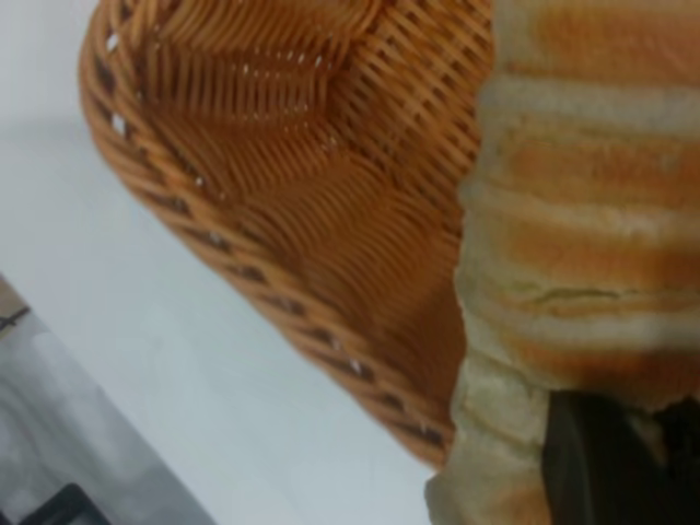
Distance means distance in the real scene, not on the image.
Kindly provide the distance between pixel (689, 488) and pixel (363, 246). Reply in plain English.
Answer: The direct distance between pixel (689, 488) and pixel (363, 246) works out to 5 in.
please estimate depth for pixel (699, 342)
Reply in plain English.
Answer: Looking through the camera, pixel (699, 342) is about 4 in away.
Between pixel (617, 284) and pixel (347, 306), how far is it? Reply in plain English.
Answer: The 3D distance between pixel (347, 306) and pixel (617, 284) comes to 3 in.
